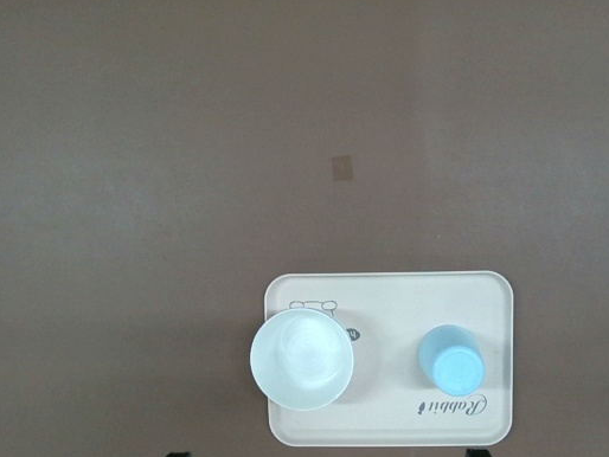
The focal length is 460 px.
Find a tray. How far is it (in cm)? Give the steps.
Pixel: (389, 405)
Edge pixels: (388, 274), (388, 445)
Size in pixels = 445 − 274 = 171 px
Physical size ≈ 22.0 cm
Distance = focal length × physical size ÷ size in pixels = 460 × 22.0 ÷ 171 = 59.2 cm
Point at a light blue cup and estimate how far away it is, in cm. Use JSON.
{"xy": [449, 358], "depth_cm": 47.4}
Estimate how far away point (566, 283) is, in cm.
56.3
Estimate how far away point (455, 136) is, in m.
0.554
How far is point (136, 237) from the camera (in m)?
0.580
